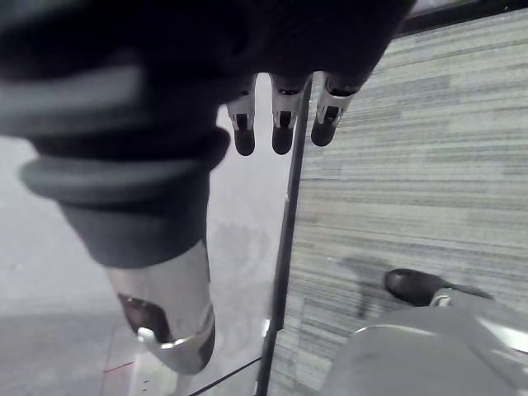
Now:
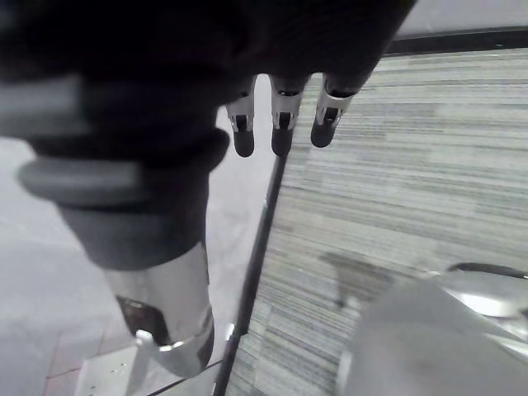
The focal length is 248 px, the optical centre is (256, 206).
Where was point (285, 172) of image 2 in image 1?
[303, 165]
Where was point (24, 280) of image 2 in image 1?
[78, 276]
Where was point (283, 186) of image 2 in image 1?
[303, 180]
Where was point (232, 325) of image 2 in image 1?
[267, 321]
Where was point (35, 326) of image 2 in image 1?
[91, 320]
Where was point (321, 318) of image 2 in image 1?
[357, 304]
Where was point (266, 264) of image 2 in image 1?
[293, 257]
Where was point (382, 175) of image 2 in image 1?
[402, 153]
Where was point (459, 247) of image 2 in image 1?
[493, 214]
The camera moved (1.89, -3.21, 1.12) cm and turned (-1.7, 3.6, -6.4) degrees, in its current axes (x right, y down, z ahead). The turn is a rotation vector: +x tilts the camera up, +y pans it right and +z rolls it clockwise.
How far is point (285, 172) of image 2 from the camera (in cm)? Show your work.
Match in image 1: (303, 165)
Lens distortion: small
Corrected for the turn = (303, 165) rotated by (1.7, -3.6, 6.4) degrees = (292, 162)
Shift in y = 162 - 172 = -10 px
Pixels from centre = 162 - 206 = -44 px
Depth = (focal length * move down - pixels from centre * move ahead) / shift = (248 * (-3.21) - (-44) * 1.12) / (-10) = (-796.08 - (-49.28)) / (-10) = -746.8 / (-10) = 74.7 cm
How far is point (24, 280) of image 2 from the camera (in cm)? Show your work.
Match in image 1: (78, 276)
Lens distortion: small
Corrected for the turn = (78, 276) rotated by (1.7, -3.6, 6.4) degrees = (48, 249)
Shift in y = 249 - 280 = -31 px
Pixels from centre = 249 - 206 = 43 px
Depth = (focal length * move down - pixels from centre * move ahead) / shift = (248 * (-3.21) - 43 * 1.12) / (-31) = (-796.08 - 48.16) / (-31) = -844.24 / (-31) = 27.2 cm
